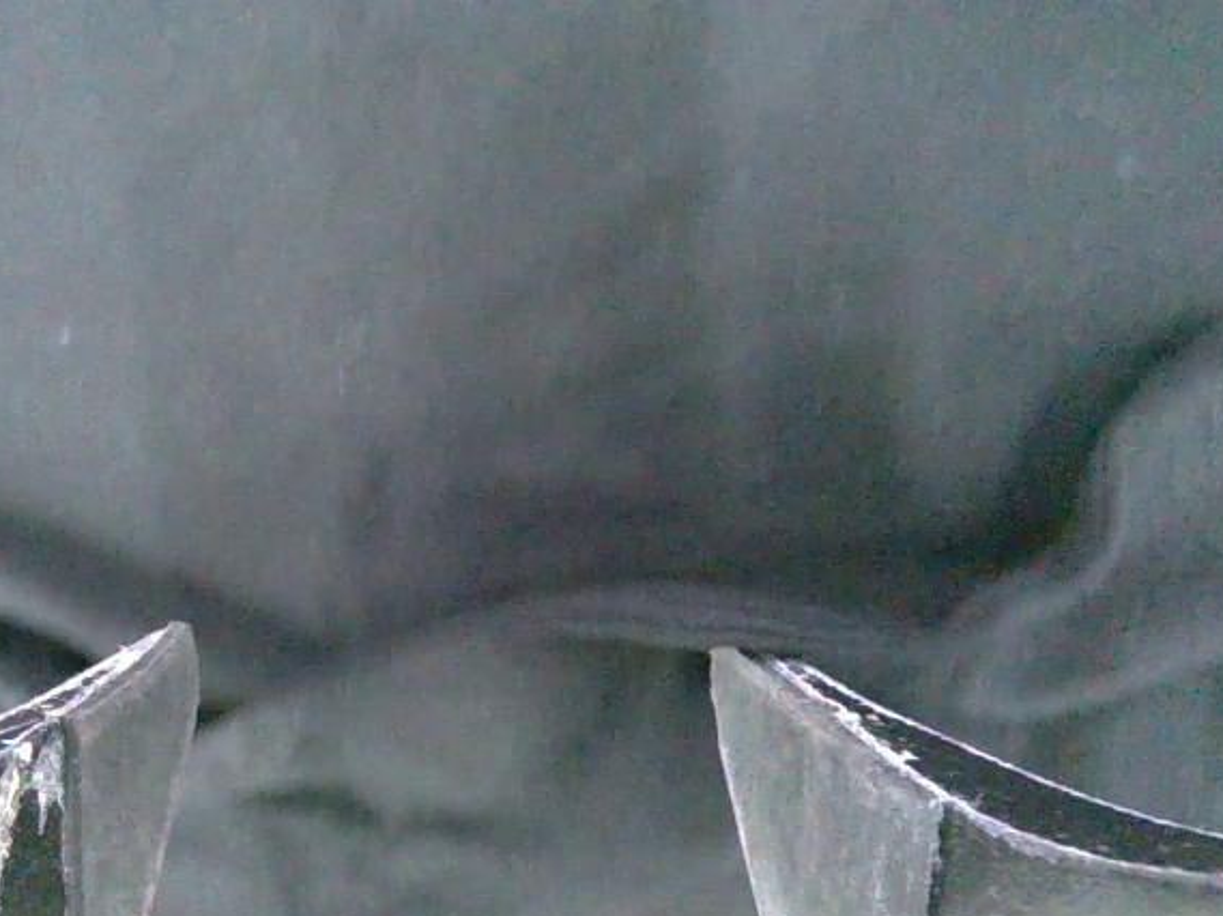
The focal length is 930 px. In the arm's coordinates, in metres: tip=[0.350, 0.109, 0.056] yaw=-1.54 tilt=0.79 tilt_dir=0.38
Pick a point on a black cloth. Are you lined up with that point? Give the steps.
Black cloth: at (321, 327)
Spot straight below the gripper: (515, 602)
Offset right in the image ≈ -0.041 m
Offset up in the image ≈ 0.053 m
Image right, in the arm's axes = (cos(yaw), sin(yaw)) = (cos(-1.54), sin(-1.54)) = (0.031, -1.000)
Image up, in the arm's axes = (-sin(yaw), cos(yaw)) = (1.000, 0.031)
Move = offset right × image right + offset up × image up = -0.041 × (0.031, -1.000) + 0.053 × (1.000, 0.031) = (0.052, 0.043) m
New position = tip + move = (0.350, 0.109) + (0.052, 0.043) = (0.402, 0.152) m
Length of the move = √(0.052² + 0.043²) = 0.067 m
Lined up (within 0.02 m)? 0.067 ≥ 0.02, so no
